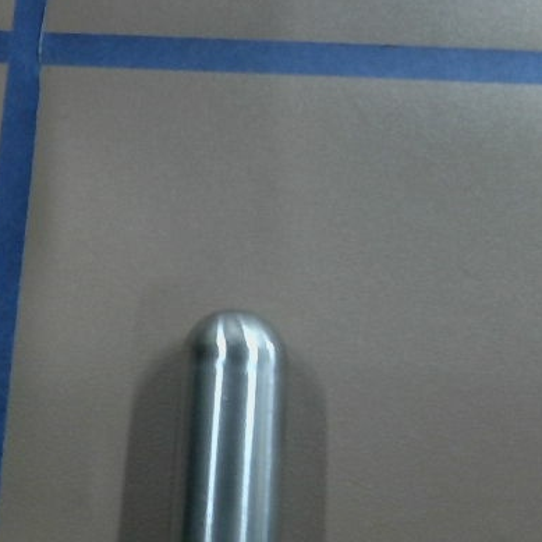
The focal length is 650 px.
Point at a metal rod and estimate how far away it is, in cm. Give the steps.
Position in the image: (234, 396)
Edge pixels: (190, 426), (282, 430)
Apparent span = √((282 - 190)² + (430 - 426)²) = 92 px
True span ≈ 2.1 cm
Distance from the camera = focal length × true span / apparent span = 650 × 2.1 / 92 = 14.8 cm
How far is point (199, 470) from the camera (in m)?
0.143
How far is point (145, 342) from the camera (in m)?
0.163
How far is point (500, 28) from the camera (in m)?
0.178
